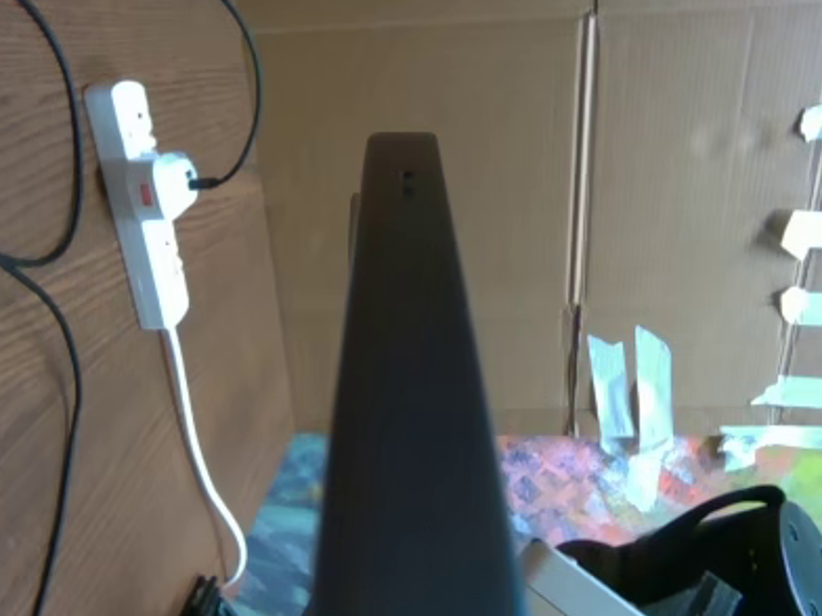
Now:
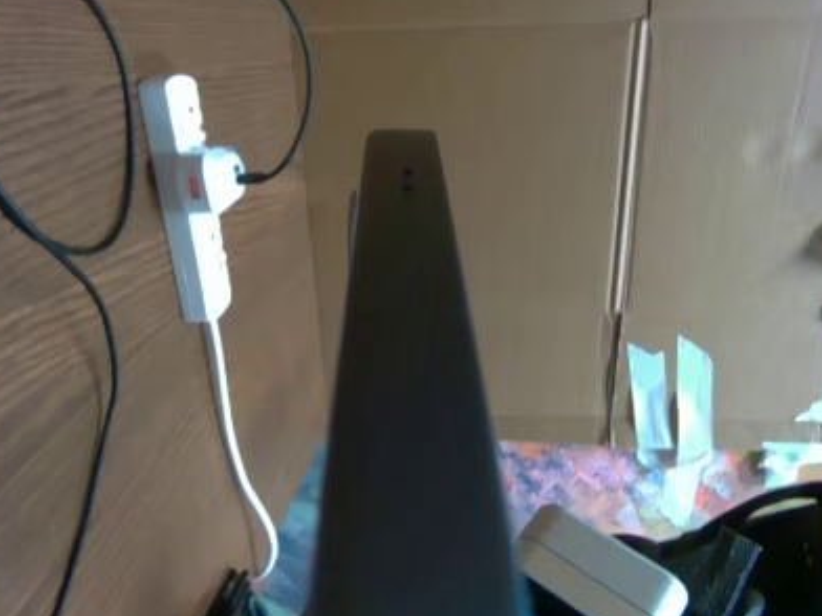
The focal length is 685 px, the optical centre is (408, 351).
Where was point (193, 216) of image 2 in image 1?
[146, 224]
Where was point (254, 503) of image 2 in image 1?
[221, 509]
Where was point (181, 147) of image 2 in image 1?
[131, 154]
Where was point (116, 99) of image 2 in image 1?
[61, 107]
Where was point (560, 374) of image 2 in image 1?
[523, 367]
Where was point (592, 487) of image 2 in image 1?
[558, 477]
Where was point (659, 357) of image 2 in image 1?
[618, 347]
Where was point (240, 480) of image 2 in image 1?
[205, 487]
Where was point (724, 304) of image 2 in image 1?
[679, 294]
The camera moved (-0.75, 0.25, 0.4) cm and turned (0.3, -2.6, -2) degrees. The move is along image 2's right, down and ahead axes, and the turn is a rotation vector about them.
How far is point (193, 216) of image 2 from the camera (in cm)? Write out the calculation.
Match in image 1: (146, 224)
Lens distortion: small
Corrected for the turn = (146, 224) rotated by (-0.3, 2.6, 2) degrees = (186, 221)
Disparity in x = 186 - 193 = -7 px, too small to triangulate
Estimated depth ≈ 57.4 cm
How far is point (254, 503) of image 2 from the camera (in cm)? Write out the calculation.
Match in image 1: (221, 509)
Lens distortion: small
Corrected for the turn = (221, 509) rotated by (-0.3, 2.6, 2) degrees = (248, 505)
Disparity in x = 248 - 254 = -6 px, too small to triangulate
Estimated depth ≈ 76.6 cm
